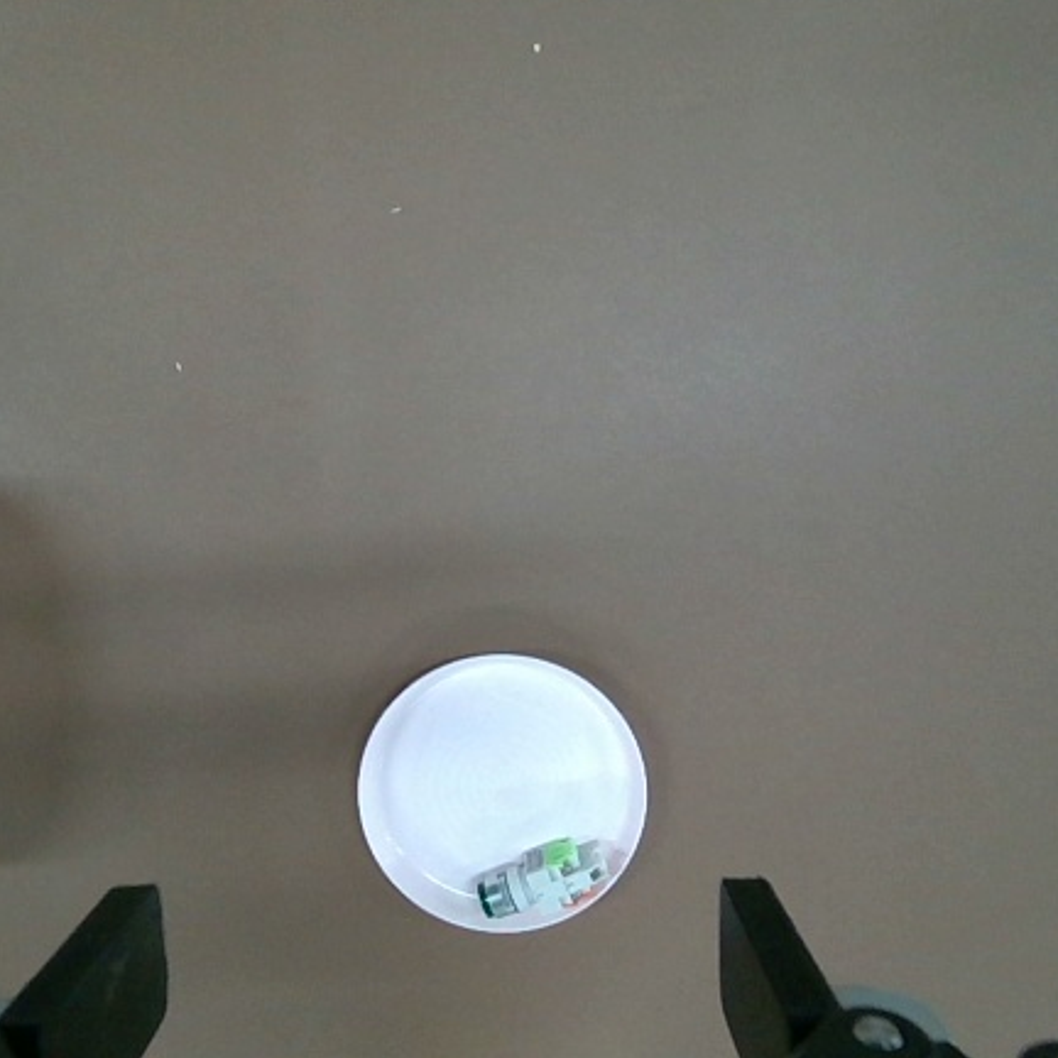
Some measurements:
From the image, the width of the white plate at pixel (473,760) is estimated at 18.5 cm.
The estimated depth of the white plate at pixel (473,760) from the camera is 61.4 cm.
